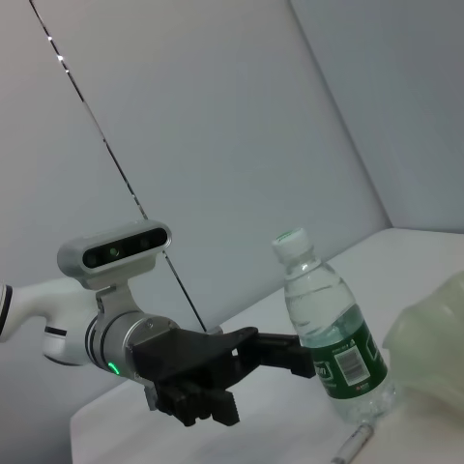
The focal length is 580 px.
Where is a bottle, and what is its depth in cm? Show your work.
Pixel: (326, 316)
Opposite edges: (284, 233), (376, 418)
Apparent size = sqrt((376 - 284)**2 + (418 - 233)**2) = 207 px
Physical size ~ 18.0 cm
Distance from the camera = focal length * physical size / apparent size = 580 * 18.0 / 207 = 50.4 cm
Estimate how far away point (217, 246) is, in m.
0.937
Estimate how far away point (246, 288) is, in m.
0.959
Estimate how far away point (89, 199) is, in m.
0.869
